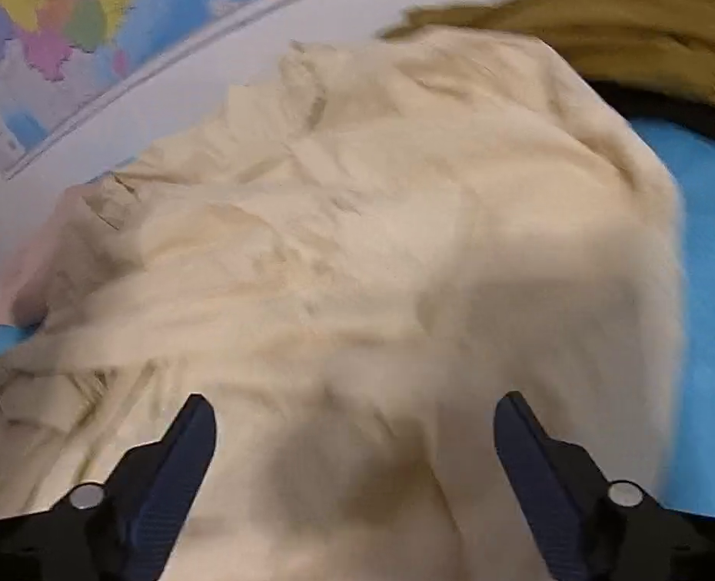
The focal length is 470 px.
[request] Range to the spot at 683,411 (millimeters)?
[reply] about 135mm
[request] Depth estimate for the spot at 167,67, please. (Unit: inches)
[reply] about 19.3in
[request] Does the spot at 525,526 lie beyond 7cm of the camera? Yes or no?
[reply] yes
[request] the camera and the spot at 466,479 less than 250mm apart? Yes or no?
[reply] yes
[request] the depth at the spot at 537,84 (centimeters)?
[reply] about 24.0cm
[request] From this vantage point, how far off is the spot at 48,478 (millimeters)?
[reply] about 232mm
